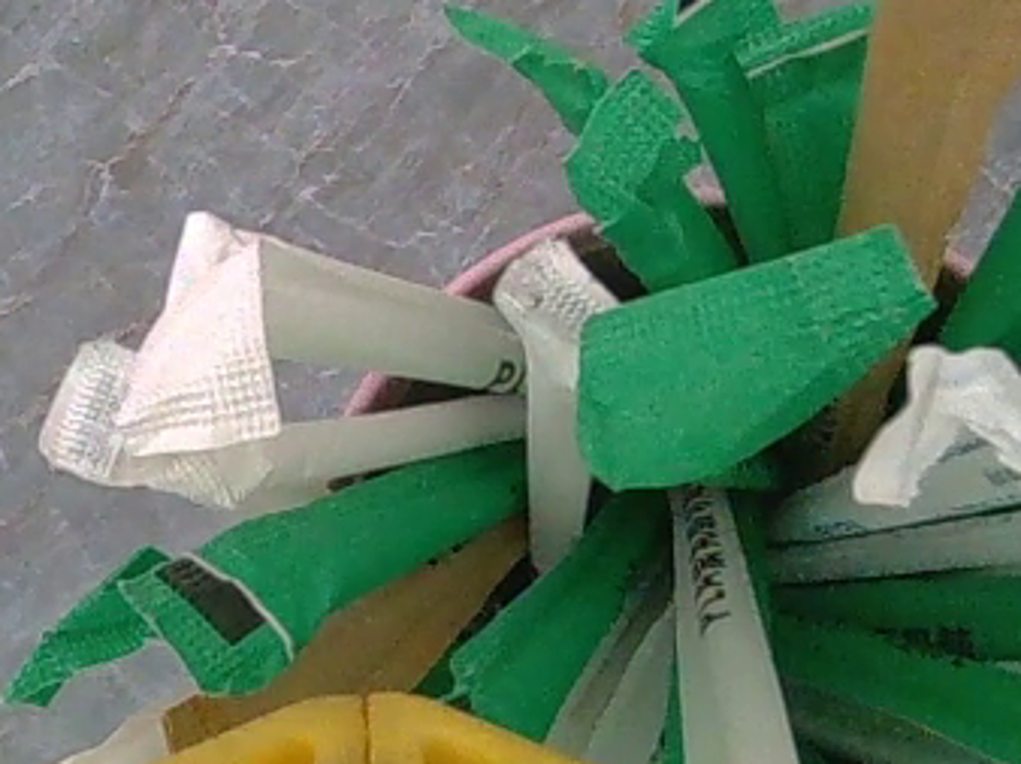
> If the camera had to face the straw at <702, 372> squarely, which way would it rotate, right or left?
right
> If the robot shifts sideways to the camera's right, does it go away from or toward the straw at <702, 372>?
toward
